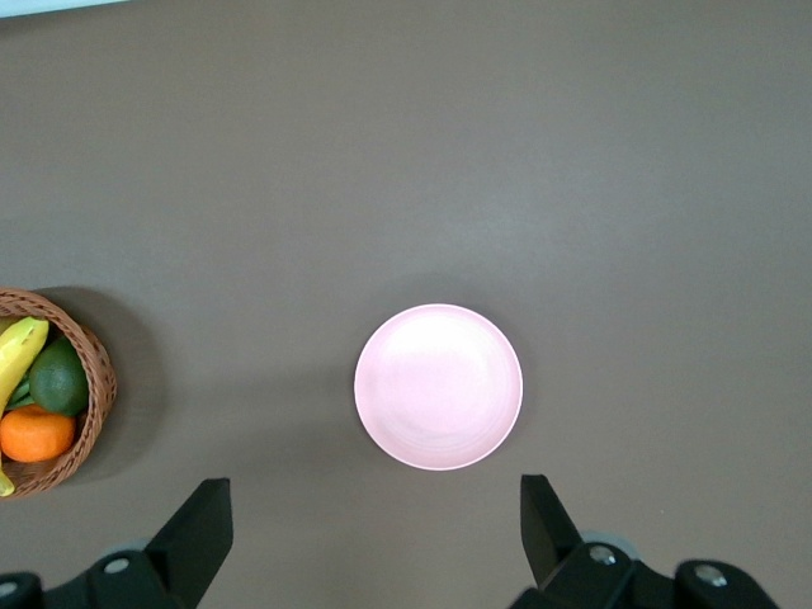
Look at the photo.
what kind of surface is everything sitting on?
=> It's a plain, smooth grey surface.
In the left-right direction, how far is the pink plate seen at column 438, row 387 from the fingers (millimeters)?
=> Right by 50mm
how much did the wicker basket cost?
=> Can't tell from the photo.
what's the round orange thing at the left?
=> It looks like an orange or similar citrus fruit, sitting in a wicker basket.
